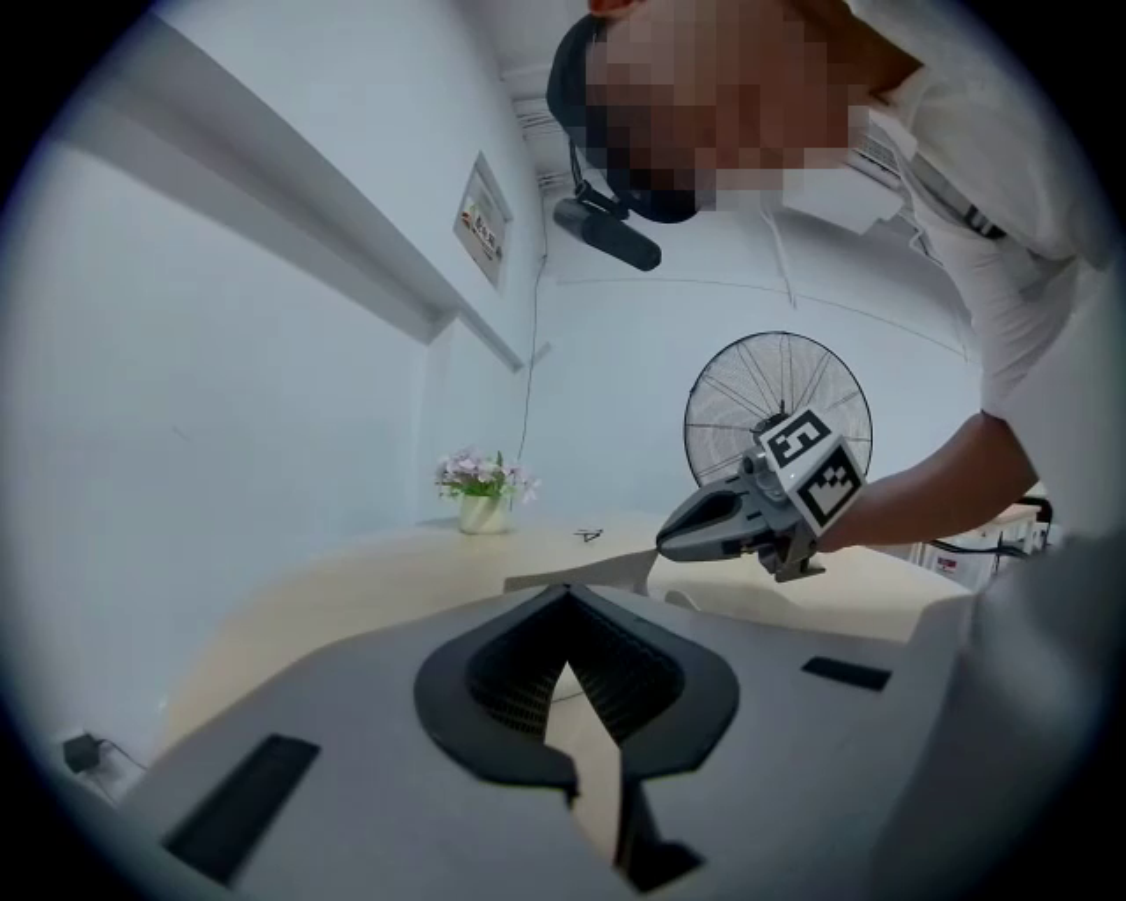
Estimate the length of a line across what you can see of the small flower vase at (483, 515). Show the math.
Actual size ≈ 10.0 cm
Endpoints: (460, 515), (507, 515)
Size in the image = 507 - 460 = 47 px
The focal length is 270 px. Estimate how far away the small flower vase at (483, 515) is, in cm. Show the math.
Distance = focal length × actual size / size in the image = 270 × 10.0 / 47 = 57.4 cm
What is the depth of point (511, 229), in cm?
121.8
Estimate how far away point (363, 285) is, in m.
0.59
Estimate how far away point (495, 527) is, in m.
0.54
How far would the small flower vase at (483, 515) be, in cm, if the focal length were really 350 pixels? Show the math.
Distance = focal length × actual size / size in the image = 350 × 10.0 / 47 = 74.5 cm
